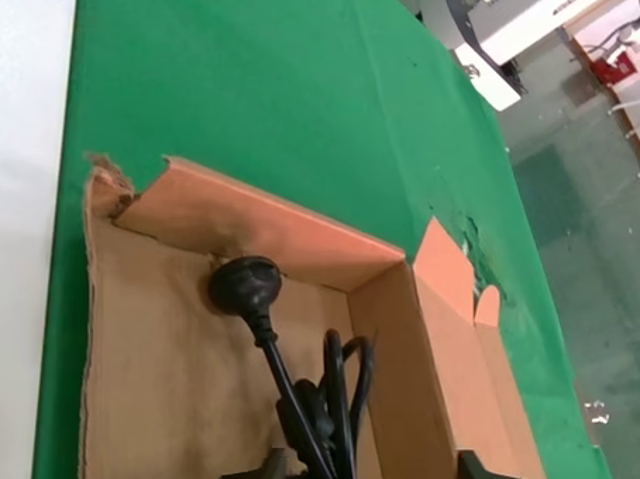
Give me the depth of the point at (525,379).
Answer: 52 cm
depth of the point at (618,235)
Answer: 495 cm
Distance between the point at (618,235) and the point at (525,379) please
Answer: 511 cm
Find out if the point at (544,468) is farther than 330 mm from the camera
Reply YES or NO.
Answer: YES
